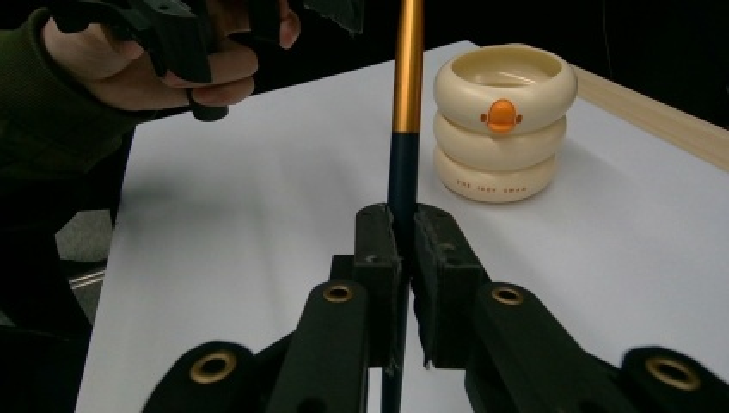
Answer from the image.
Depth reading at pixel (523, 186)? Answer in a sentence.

The depth of pixel (523, 186) is 29.0 centimetres.

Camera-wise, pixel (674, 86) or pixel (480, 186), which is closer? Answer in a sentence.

Pixel (674, 86) and pixel (480, 186) differ in depth, and the closer of them is pixel (480, 186).

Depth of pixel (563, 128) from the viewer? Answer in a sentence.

From where the picture was taken, pixel (563, 128) is about 27.8 centimetres away.

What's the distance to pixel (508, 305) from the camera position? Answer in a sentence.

Pixel (508, 305) appears at a camera distance of 6.5 centimetres.

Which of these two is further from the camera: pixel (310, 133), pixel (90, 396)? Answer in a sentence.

Of pixel (310, 133) and pixel (90, 396), the camera is farther from pixel (310, 133).

